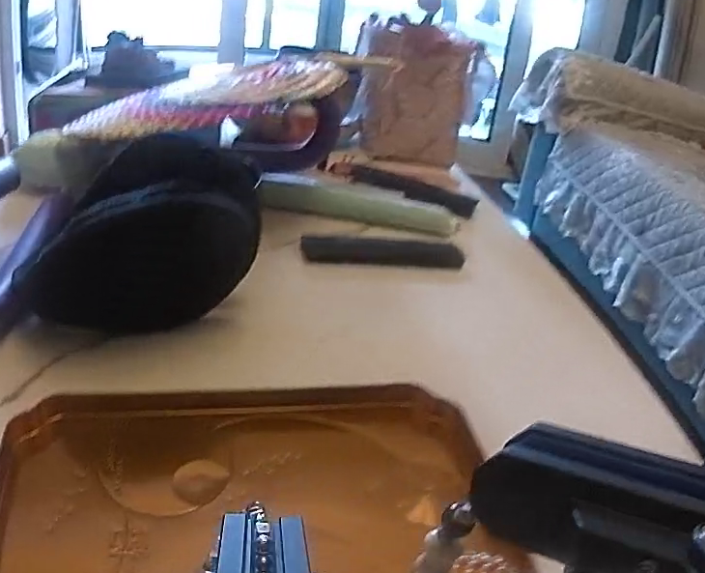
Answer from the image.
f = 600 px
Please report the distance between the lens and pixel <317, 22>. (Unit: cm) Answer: That's 201.0 cm.
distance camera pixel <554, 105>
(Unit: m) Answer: 1.491 m or so.
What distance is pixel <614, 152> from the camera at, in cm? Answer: Looks like 129.3 cm.
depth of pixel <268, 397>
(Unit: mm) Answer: Around 325 mm.
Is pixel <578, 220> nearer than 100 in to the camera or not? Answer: yes
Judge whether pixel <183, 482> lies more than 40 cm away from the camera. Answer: no
